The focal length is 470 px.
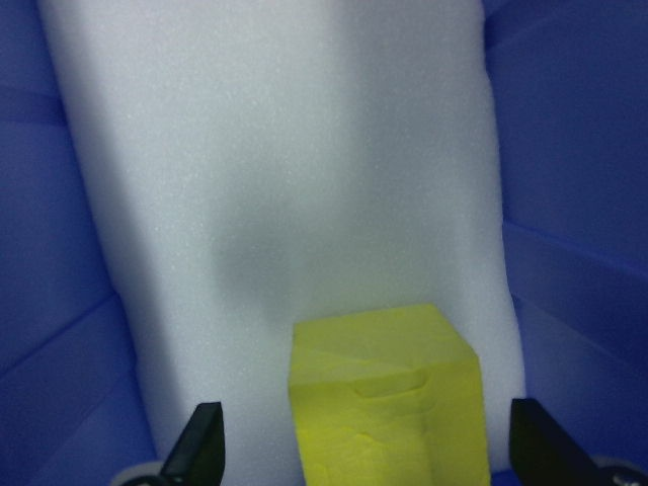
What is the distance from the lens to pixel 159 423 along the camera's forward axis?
0.23 metres

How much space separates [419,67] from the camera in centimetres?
19.9

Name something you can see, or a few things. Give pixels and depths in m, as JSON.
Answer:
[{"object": "block", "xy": [385, 404], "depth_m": 0.155}]

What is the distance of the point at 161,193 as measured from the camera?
205 mm

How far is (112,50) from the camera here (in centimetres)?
19.3

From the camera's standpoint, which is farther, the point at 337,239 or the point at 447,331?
the point at 337,239

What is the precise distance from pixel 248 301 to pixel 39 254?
0.09 meters

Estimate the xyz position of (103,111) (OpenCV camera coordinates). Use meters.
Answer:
(-0.095, -0.056, 0.198)

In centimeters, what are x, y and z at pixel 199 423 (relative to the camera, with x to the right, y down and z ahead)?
(-3.5, 4.9, 12.6)

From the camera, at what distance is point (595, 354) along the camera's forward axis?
0.16m

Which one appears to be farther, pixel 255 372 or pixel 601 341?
pixel 255 372

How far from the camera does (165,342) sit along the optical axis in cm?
21.9

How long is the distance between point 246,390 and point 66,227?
0.11 meters

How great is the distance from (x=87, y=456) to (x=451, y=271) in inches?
6.64

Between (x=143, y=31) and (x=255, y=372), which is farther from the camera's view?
(x=255, y=372)

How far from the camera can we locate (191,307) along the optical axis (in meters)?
0.22

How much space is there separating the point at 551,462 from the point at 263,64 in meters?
0.17

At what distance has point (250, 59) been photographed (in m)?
0.20
